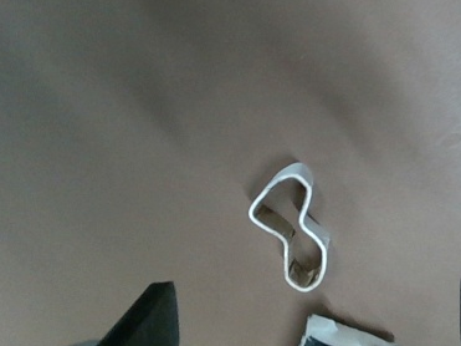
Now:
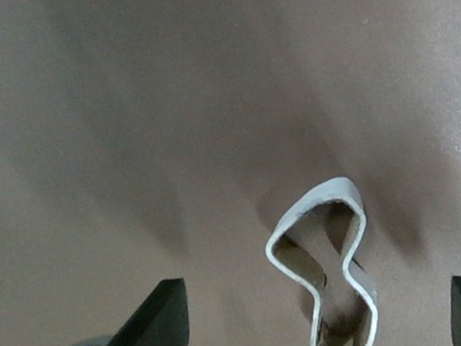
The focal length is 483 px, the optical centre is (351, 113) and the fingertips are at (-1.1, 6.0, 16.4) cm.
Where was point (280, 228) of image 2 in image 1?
[258, 198]
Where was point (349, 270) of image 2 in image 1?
[304, 223]
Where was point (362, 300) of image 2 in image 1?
[315, 242]
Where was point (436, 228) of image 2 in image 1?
[367, 191]
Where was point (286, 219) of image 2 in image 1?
[262, 193]
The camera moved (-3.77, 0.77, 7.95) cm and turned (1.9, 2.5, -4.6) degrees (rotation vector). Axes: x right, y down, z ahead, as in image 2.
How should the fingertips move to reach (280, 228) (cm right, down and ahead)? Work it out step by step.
Match in image 1: (258, 198)
Lens distortion: small
Corrected for the turn = (258, 198) rotated by (-1.9, -2.5, 4.6) degrees = (228, 207)
Parallax in x = 228 - 280 = -52 px
Pixels from centre = 228 - 351 = -123 px
Depth = (focal length · move right - pixels from centre · move ahead) / parallax = (483 · (-3.77) - (-123) · 7.95) / (-52) = (-1820.91 - (-977.85)) / (-52) = -843.06 / (-52) = 16.2 cm
Right of the camera = (x - centre x) · depth / focal length = (280 - 351) · 16.2 / 483 = -2.4 cm
Down from the camera = (y - centre y) · depth / focal length = (228 - 113) · 16.2 / 483 = 3.9 cm
From the fingertips = (right, down, depth) - fingertips = (-2.4, 3.9, 16.2) - (-1.1, 6.0, 16.4) = (-1.3, -2.1, -0.2) cm
Between the fingers? no
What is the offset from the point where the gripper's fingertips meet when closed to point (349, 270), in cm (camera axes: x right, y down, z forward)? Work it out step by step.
Match in image 1: (304, 223)
Lens distortion: small
Corrected for the turn = (304, 223) rotated by (-1.9, -2.5, 4.6) degrees = (273, 236)
Parallax in x = 273 - 349 = -76 px
Pixels from centre = 273 - 351 = -78 px
Depth = (focal length · move right - pixels from centre · move ahead) / parallax = (483 · (-3.77) - (-78) · 7.95) / (-76) = (-1820.91 - (-620.1)) / (-76) = -1200.81 / (-76) = 15.8 cm
Right of the camera = (x - centre x) · depth / focal length = (349 - 351) · 15.8 / 483 = -0.1 cm
Down from the camera = (y - centre y) · depth / focal length = (270 - 113) · 15.8 / 483 = 5.1 cm
From the fingertips = (right, down, depth) - fingertips = (-0.1, 5.1, 15.8) - (-1.1, 6.0, 16.4) = (1.0, -0.9, -0.6) cm
Between the fingers? yes
